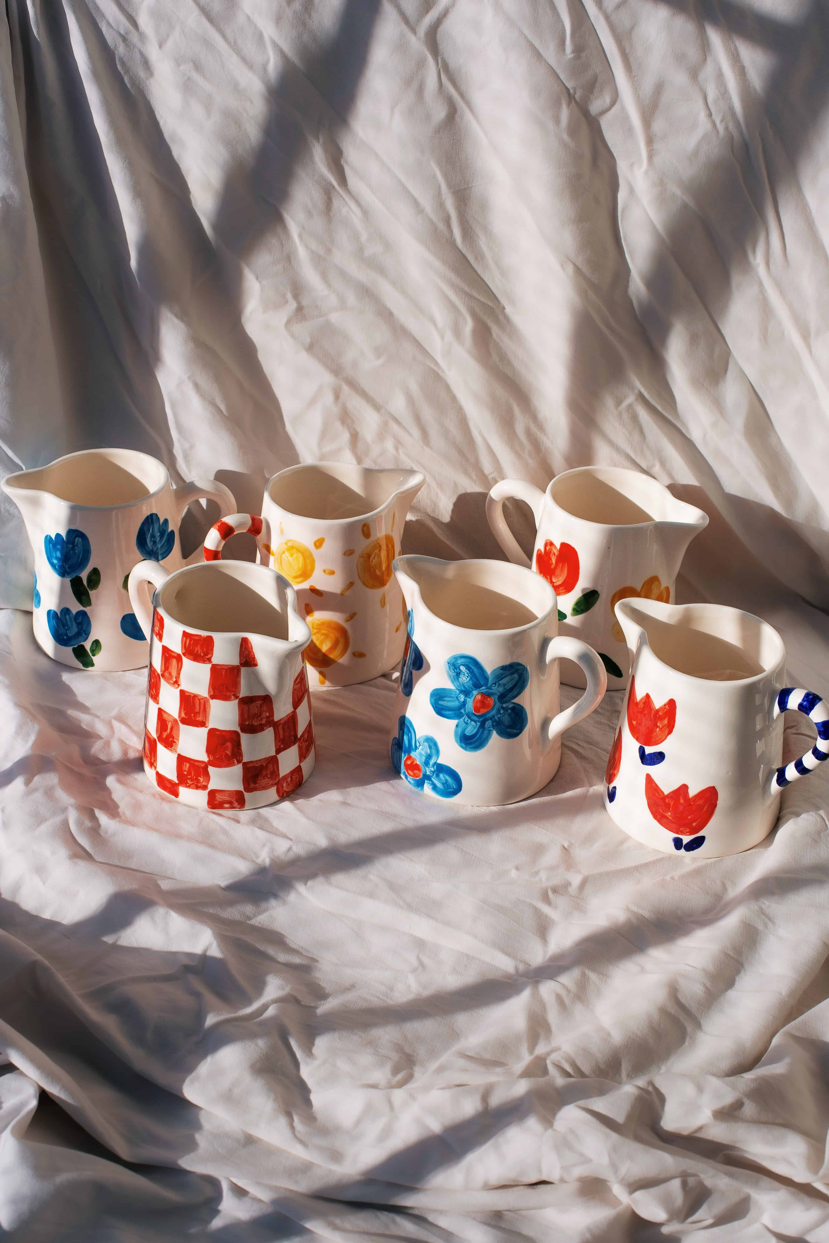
The real-world width of the pitcher handle located at (x=589, y=674) is close to 3.6cm.
From the image, the width of the white ceramic pitcher located at (x=482, y=681) is estimated at 13.2cm.
In this image, the depth of the ceramic pitcher located at (x=224, y=685) is roughly 85.5cm.
In reality, the red tulip pitcher located at (x=600, y=551) is 13.1cm wide.
Measured point to point, the pitcher rim located at (x=710, y=605) and the ceramic pitcher located at (x=224, y=685) are 26.6cm apart.
By my estimate, the pitcher rim located at (x=710, y=605) is 88.9cm from the camera.
The direct distance between the white ceramic pitcher located at (x=482, y=681) and the red tulip pitcher located at (x=600, y=551) works out to 13.4cm.
